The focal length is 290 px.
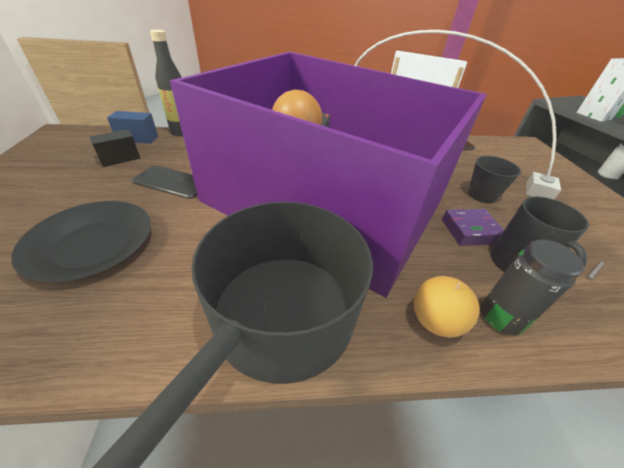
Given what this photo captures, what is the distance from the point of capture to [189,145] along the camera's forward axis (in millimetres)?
501

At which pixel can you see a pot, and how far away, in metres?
(264, 292), 0.428 metres

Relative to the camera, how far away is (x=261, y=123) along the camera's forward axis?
386 mm

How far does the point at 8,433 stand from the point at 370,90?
3.645 ft

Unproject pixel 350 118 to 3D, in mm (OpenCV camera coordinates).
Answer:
(82, -245, 629)

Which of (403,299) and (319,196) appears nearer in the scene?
(319,196)

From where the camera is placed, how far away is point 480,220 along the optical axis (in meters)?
0.551

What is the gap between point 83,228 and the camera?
50.3 cm

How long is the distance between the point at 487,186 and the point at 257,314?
52.7 centimetres

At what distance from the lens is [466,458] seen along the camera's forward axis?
100.4 cm

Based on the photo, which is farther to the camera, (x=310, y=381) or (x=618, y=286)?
(x=618, y=286)

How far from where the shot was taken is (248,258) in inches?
17.55

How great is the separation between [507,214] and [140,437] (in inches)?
27.27

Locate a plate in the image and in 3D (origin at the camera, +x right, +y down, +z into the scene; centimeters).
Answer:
[80,241], at (-37.7, 1.2, 48.1)

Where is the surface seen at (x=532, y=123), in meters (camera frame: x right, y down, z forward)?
(0.977, -0.489, 1.308)

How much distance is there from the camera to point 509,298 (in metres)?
0.371

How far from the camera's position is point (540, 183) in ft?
2.124

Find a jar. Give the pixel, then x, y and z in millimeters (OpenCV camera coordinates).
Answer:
(530, 286), at (255, 61, 344)

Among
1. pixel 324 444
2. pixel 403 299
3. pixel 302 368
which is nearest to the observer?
pixel 302 368

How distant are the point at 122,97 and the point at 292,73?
7.525ft

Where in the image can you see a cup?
(491,182)
